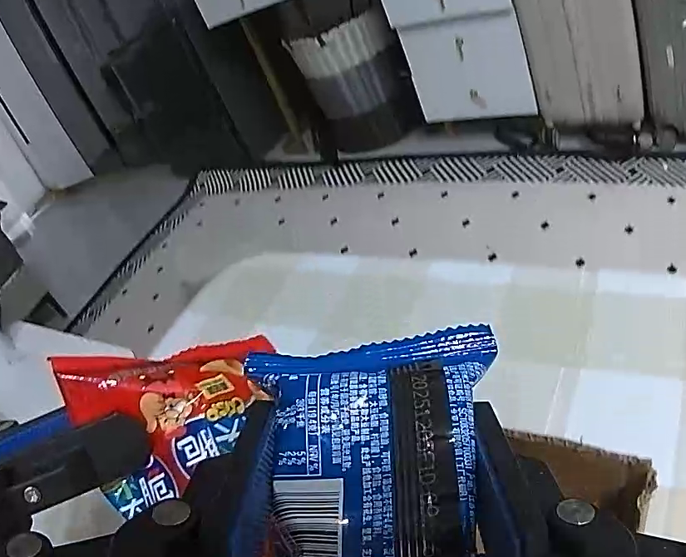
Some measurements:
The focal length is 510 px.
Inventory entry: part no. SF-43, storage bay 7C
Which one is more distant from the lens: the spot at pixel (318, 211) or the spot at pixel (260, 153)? spot at pixel (260, 153)
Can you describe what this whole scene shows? A black gripper is in the foreground with a shiny blue packet between its jaws, and a red and blue snack bag is beside it. Behind them are a pale checkered surface and a light rug with small dark marks and a patterned border. White drawers, a ribbed bin or basket and other furniture stand in the background.
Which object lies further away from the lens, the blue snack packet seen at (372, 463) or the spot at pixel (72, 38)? spot at pixel (72, 38)
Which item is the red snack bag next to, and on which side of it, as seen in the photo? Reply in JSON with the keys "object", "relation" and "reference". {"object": "red snack bag", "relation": "to the left of", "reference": "blue packet"}
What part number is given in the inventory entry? Part no. SF-43
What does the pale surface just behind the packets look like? It is a pale surface with a soft cream and white check pattern.
